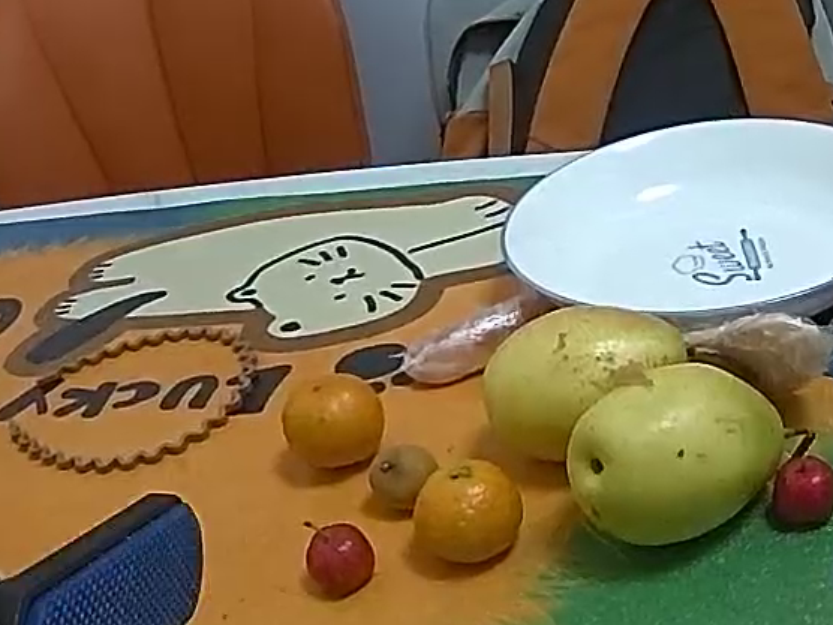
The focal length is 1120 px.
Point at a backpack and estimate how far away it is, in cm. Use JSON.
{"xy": [626, 42], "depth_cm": 95.6}
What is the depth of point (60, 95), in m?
1.247
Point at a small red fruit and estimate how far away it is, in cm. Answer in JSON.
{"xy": [336, 549], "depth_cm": 40.0}
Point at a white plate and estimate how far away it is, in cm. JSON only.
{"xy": [718, 218], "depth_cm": 59.8}
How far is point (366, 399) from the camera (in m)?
0.466
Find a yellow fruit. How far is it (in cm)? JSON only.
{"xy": [468, 516], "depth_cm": 39.5}
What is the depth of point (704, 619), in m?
0.362
